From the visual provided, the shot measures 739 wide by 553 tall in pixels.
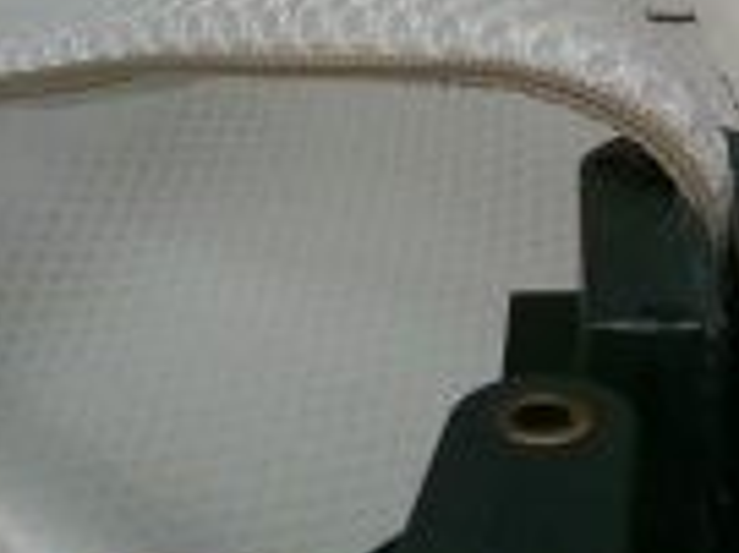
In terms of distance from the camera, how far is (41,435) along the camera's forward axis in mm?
203

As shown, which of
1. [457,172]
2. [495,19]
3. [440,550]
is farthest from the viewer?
[457,172]

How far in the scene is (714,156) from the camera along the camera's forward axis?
0.09 metres

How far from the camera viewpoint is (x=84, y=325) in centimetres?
21.6

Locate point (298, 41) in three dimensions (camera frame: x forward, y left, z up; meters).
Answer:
(0.108, 0.006, 0.021)

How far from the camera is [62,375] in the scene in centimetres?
21.0

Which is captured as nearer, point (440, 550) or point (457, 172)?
point (440, 550)

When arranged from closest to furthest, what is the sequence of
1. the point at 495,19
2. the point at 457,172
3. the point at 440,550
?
the point at 440,550 → the point at 495,19 → the point at 457,172

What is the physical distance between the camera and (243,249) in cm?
22.2

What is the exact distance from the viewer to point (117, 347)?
0.21 metres

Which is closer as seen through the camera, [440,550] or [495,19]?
[440,550]

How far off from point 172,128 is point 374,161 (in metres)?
0.04

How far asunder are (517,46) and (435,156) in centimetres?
13.1

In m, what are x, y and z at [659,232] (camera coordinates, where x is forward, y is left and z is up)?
(0.088, -0.022, 0.003)

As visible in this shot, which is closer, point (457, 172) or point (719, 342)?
point (719, 342)

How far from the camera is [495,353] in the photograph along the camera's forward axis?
0.650 ft

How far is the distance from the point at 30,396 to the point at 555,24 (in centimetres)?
13.5

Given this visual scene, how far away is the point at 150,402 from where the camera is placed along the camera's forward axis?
0.20 metres

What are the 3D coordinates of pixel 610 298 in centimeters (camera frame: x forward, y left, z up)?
(8.0, -1.6, -0.2)

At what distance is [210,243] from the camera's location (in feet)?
0.73

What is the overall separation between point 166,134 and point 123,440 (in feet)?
0.23

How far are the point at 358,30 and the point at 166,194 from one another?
133mm
